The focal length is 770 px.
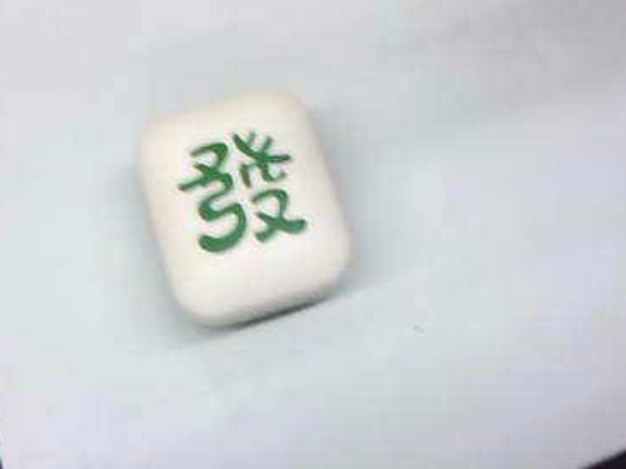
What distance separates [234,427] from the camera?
1.250ft

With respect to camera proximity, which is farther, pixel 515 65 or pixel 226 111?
pixel 515 65

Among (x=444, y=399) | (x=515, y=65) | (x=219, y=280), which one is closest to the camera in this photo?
(x=219, y=280)

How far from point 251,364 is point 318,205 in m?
0.09

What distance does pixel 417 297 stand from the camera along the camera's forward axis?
40.2 centimetres

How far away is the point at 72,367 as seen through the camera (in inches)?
15.07

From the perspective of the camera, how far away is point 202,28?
0.43m

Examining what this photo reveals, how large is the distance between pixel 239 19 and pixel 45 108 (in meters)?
0.12

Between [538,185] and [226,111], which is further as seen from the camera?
[538,185]

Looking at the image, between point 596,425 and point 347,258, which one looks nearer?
point 347,258

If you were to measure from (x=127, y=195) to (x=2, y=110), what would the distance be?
0.08 metres

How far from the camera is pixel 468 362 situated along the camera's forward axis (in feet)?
1.30

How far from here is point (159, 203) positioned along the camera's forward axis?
1.133ft

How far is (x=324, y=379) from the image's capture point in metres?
0.39

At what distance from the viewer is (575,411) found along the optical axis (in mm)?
393

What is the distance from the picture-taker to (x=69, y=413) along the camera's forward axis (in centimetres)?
37.7

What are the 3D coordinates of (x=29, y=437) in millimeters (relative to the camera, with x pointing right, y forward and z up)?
(-135, 374, -97)

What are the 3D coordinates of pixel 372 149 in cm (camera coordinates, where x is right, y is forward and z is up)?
(3.3, 42.1, 4.7)

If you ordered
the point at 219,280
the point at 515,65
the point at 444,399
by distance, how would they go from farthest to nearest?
1. the point at 515,65
2. the point at 444,399
3. the point at 219,280

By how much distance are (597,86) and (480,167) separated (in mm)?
87

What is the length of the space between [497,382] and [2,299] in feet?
0.82

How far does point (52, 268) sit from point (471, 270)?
0.22m

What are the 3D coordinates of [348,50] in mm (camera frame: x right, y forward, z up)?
(20, 436, 105)
